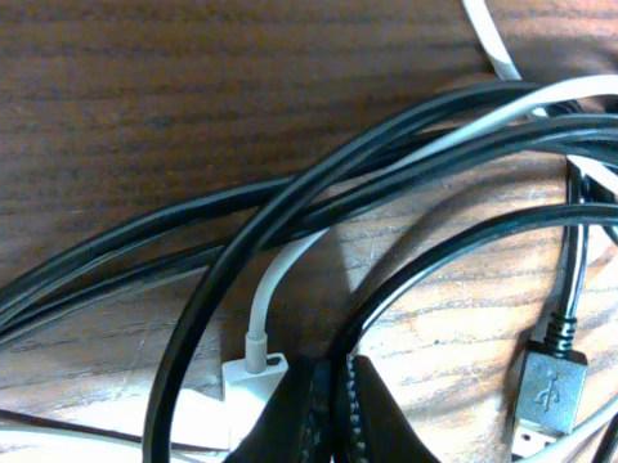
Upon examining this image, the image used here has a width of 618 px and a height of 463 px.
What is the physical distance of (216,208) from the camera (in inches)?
2.92

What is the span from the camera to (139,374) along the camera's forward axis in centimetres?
8.6

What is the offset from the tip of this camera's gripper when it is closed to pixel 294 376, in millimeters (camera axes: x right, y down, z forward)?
(-7, -6, -16)

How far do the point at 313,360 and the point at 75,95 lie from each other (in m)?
0.065

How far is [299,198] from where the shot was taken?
2.86 inches

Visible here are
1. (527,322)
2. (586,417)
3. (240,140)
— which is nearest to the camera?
(240,140)

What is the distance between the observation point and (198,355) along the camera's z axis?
0.087 metres

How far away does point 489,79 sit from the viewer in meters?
0.078

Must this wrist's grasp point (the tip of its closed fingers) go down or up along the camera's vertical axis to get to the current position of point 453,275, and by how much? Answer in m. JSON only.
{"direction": "up", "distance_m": 0.024}

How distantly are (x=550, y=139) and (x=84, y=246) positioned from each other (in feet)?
0.281

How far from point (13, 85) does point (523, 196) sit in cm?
9.5

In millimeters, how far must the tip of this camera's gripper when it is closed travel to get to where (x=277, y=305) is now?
23

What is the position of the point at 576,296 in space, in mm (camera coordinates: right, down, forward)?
(69, 17, 104)

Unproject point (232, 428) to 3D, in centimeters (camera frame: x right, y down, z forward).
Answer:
(-1.7, 4.4, 9.4)

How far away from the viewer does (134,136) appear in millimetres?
68

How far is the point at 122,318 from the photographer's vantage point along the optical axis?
8.0 cm

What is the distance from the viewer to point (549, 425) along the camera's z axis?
0.117m

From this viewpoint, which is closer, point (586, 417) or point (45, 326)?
point (45, 326)

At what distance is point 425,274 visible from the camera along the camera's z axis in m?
0.088

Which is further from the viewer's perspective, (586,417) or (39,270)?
(586,417)

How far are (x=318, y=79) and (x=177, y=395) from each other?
66 mm

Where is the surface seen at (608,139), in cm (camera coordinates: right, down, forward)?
(6.0, -1.8, 8.0)

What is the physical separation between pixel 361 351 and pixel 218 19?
0.074 metres

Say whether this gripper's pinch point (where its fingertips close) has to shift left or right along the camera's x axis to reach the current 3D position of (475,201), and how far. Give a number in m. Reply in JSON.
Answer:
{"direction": "right", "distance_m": 0.031}

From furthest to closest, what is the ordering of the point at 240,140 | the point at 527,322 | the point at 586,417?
the point at 586,417 → the point at 527,322 → the point at 240,140
